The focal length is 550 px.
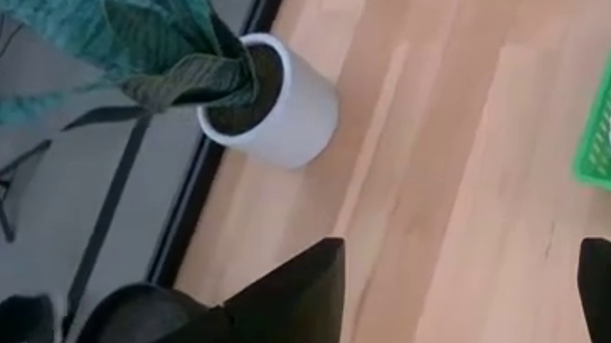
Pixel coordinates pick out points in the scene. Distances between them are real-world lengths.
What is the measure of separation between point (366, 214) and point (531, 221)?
0.131 meters

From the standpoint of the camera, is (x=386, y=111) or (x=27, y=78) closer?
(x=386, y=111)

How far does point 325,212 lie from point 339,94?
107 millimetres

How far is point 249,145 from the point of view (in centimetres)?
43.9

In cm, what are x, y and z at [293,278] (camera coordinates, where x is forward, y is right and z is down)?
(8.7, -0.1, 1.7)

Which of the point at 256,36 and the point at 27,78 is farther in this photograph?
the point at 27,78

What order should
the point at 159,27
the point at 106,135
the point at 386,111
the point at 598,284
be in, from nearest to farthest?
the point at 598,284 → the point at 159,27 → the point at 386,111 → the point at 106,135

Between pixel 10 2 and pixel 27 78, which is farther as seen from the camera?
pixel 27 78

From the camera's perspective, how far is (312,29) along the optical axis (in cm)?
52.7

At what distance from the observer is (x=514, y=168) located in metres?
0.378

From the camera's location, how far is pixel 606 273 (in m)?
0.084

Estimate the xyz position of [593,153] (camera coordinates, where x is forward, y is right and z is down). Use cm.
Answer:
(31.4, 17.8, -1.1)

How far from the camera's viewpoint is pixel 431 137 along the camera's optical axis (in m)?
0.423

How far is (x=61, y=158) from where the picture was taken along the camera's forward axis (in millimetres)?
2223

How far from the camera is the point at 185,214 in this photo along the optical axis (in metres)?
0.525

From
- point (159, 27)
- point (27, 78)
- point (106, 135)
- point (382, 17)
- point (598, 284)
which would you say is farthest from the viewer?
point (27, 78)

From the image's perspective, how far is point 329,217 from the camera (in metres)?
0.454

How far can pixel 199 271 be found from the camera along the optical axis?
0.514 meters

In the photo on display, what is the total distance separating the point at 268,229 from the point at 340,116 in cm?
11.6

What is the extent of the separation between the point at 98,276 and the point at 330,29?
162.1 centimetres

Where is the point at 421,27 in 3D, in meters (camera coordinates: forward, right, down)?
(0.458, 0.100, -0.124)

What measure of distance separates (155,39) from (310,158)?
172 millimetres

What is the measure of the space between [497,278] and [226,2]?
181.8 cm
